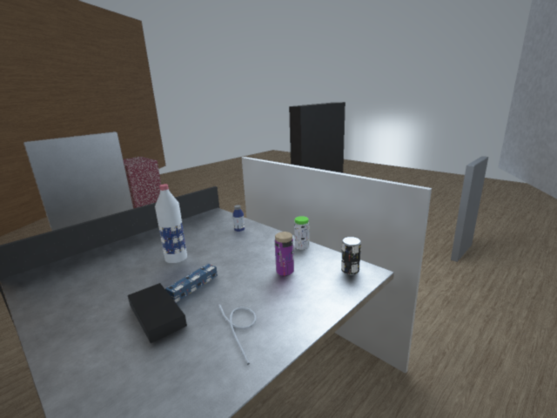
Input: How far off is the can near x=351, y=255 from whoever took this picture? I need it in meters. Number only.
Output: 1.10
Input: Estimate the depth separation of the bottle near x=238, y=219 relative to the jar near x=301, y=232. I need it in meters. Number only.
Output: 0.22
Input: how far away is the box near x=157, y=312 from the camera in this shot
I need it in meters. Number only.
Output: 0.92
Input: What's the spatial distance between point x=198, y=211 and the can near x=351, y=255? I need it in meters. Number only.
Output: 0.98
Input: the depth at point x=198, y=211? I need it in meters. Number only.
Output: 1.77
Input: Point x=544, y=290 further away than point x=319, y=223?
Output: Yes
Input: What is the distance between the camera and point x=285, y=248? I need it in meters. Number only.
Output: 1.10
